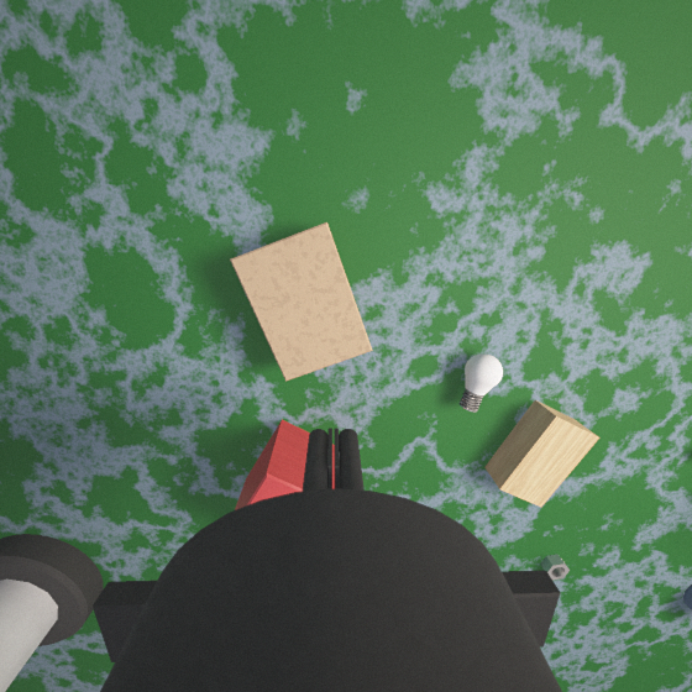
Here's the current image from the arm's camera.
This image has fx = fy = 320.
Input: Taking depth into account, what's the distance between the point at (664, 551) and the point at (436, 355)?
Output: The point at (664, 551) and the point at (436, 355) sit about 26.8 centimeters from each other.
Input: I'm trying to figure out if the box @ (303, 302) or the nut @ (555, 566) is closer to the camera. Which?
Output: Between the nut @ (555, 566) and the box @ (303, 302), the nearer to the camera turns out to be the box.
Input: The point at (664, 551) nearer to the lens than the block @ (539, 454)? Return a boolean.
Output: False
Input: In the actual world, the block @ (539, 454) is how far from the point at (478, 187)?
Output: A straight line from the block @ (539, 454) to the point at (478, 187) would be 16.5 centimeters long.
